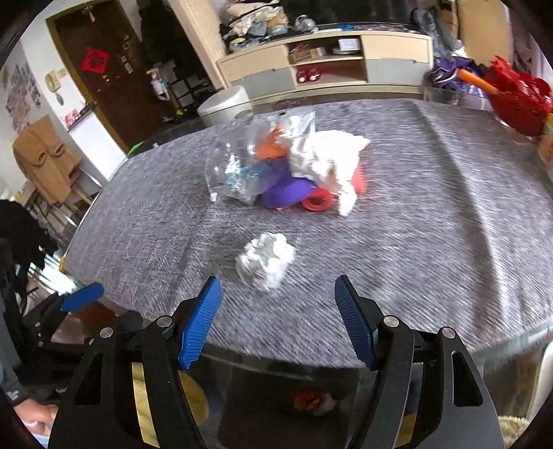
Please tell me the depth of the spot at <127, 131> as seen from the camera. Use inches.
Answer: About 61.2 inches
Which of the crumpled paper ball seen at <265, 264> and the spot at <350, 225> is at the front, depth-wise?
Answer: The crumpled paper ball seen at <265, 264>
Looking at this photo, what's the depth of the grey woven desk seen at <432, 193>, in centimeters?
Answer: About 17.4 centimeters
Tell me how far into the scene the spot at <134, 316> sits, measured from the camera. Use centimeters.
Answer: About 13.2 centimeters
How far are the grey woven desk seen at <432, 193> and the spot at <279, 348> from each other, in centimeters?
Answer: About 20.5 centimeters
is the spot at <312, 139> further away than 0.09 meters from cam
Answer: Yep
